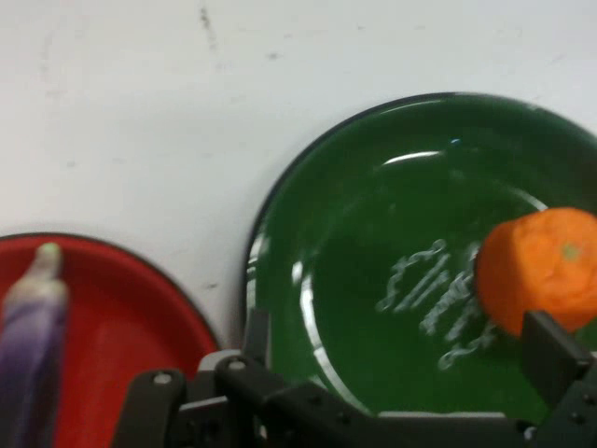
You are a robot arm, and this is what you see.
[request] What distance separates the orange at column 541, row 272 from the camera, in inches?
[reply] Its depth is about 10.3 in.
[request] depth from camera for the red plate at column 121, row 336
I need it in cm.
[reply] The camera is 31.3 cm from the red plate at column 121, row 336.
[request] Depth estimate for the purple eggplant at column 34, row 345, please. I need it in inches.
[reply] I'd say 11.2 in.
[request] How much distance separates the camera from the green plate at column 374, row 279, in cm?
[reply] I'd say 31.4 cm.
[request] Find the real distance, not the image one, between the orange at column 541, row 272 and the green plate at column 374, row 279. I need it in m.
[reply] Looks like 0.087 m.
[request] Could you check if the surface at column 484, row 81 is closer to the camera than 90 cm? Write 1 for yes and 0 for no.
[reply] 1
